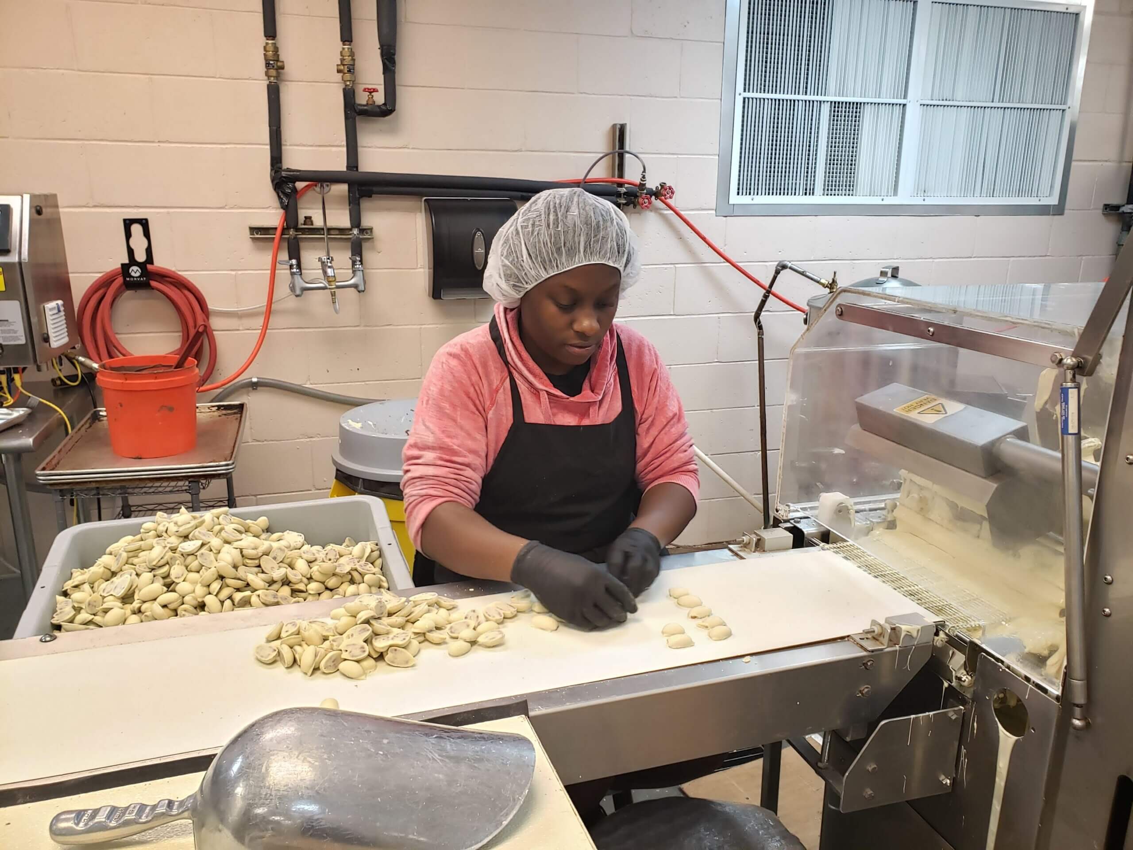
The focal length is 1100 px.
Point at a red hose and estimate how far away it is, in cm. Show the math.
Position in the image: (695, 231)
Opposite edges: (556, 181), (806, 311)
Span in the image = sqrt((806 - 556)**2 + (311 - 181)**2) = 282 px
True span ~ 71.0 cm
Distance from the camera = focal length * true span / span in the image = 1100 * 71.0 / 282 = 277.0 cm
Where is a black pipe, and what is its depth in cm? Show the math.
Position in the image: (450, 183)
Opposite edges: (283, 172), (650, 193)
Span in the image = sqrt((650 - 283)**2 + (193 - 172)**2) = 368 px
True span ~ 88.9 cm
Distance from the camera = focal length * true span / span in the image = 1100 * 88.9 / 368 = 265.7 cm
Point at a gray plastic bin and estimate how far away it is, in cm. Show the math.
Position in the image: (281, 519)
Opposite edges: (40, 573), (387, 523)
Span in the image = sqrt((387 - 40)**2 + (573 - 523)**2) = 351 px
True span ~ 58.2 cm
Distance from the camera = focal length * true span / span in the image = 1100 * 58.2 / 351 = 182.4 cm
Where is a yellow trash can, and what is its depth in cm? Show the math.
Position in the image: (376, 460)
Opposite edges: (369, 403), (410, 573)
Span in the image = sqrt((410 - 369)**2 + (573 - 403)**2) = 175 px
True span ~ 36.7 cm
Distance from the camera = focal length * true span / span in the image = 1100 * 36.7 / 175 = 230.7 cm
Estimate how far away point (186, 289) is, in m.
2.569
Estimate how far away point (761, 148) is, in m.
2.927
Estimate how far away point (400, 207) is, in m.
2.683
